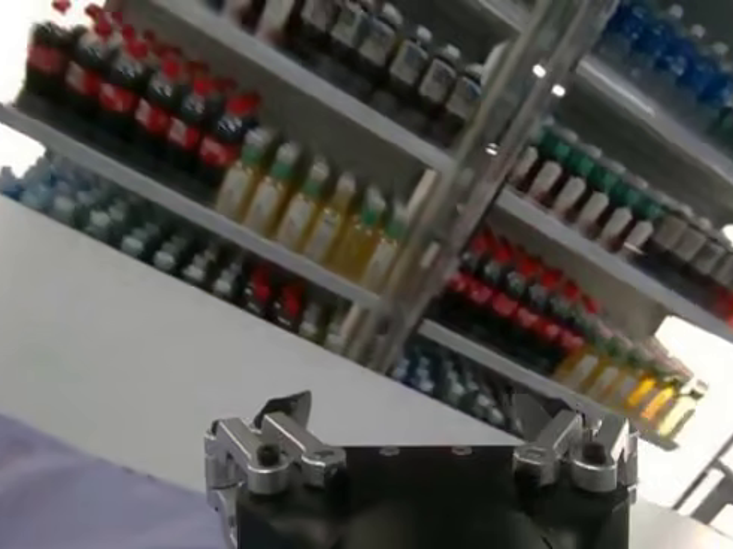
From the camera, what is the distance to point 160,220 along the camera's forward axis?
4.266 ft

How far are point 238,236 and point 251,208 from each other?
70mm

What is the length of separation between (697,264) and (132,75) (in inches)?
55.51

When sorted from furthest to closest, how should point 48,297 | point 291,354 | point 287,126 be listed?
point 287,126, point 291,354, point 48,297

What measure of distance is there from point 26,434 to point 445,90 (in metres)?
1.00

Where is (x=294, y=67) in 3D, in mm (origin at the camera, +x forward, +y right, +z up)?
(1006, -145, 419)

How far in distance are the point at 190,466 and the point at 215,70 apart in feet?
3.86

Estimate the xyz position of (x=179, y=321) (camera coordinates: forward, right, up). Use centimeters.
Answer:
(51.9, -19.4, -4.9)

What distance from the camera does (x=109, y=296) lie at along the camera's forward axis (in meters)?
0.50

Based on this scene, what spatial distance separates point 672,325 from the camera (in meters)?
1.61

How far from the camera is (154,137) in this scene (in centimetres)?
104.9

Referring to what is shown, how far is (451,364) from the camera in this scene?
54.32 inches

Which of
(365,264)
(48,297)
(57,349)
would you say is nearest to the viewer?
(57,349)

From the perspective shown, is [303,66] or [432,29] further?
[432,29]

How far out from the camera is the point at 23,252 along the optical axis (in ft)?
1.59

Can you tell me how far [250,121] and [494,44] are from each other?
61.1cm

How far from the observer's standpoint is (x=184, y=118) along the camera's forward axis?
1.04m

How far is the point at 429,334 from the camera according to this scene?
1.20 metres

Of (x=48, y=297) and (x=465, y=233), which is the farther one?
(x=465, y=233)

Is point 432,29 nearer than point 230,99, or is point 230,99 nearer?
point 230,99

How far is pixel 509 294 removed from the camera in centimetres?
121.2

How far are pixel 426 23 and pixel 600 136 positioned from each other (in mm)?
568

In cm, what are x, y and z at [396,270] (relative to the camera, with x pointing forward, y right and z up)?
(115.6, 7.1, 0.8)
